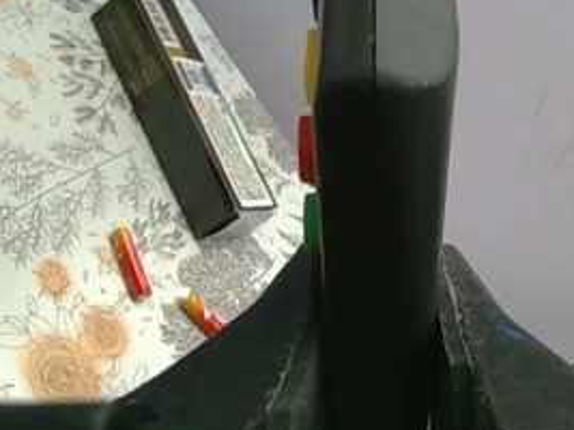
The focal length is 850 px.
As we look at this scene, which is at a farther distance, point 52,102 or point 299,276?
point 52,102

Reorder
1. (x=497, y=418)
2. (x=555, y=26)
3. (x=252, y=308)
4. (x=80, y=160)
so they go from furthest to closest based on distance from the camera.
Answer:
(x=555, y=26) > (x=80, y=160) > (x=252, y=308) > (x=497, y=418)

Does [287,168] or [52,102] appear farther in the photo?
[287,168]

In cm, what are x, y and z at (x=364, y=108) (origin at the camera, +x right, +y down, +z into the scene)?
(0.7, -0.9, 7.2)

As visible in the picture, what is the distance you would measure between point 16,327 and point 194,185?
17.9cm

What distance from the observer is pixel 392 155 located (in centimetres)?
7.5

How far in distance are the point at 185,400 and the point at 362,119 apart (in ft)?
0.101

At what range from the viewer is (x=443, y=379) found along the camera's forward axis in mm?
89

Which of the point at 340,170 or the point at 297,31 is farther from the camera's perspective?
the point at 297,31

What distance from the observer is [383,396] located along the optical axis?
0.321 ft

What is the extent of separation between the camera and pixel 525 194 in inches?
28.96

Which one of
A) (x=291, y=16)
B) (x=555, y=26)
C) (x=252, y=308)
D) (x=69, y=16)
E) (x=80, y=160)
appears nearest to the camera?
(x=252, y=308)

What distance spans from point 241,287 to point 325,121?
51.1 cm

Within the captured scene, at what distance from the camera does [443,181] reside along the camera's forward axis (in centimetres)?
8.2

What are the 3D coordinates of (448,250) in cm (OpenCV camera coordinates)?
(2.6, 0.6, 13.5)

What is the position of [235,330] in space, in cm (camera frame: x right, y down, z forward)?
(-0.6, 1.3, 10.2)

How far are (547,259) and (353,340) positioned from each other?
2.264ft

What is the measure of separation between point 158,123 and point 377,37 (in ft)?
1.712

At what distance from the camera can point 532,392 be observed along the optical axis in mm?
80

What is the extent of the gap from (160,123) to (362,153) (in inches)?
20.44

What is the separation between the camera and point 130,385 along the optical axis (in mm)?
457

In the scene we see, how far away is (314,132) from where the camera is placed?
7.6 centimetres

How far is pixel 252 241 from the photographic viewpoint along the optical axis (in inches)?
24.43
